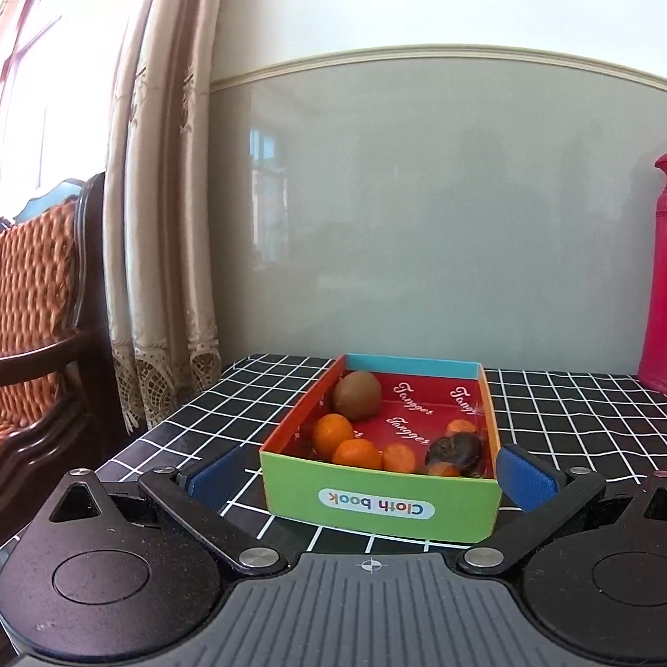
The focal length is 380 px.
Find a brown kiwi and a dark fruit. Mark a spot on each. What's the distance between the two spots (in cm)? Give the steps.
Brown kiwi: at (357, 395), depth: about 41.2 cm
Dark fruit: at (454, 449), depth: about 31.3 cm
Gap in the image plane: about 9.3 cm
Depth gap = 41.2 - 31.3 = 9.9 cm
Straight-line distance = sqrt(gap in the image plane^2 + depth gap^2) = sqrt(9.3^2 + 9.9^2) = 13.6 cm
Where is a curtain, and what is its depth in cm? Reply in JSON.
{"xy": [162, 231], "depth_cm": 57.6}
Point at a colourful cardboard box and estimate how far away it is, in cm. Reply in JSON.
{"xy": [380, 506], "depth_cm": 24.2}
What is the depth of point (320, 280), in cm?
66.1
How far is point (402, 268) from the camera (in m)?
0.624
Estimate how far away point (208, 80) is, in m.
0.524
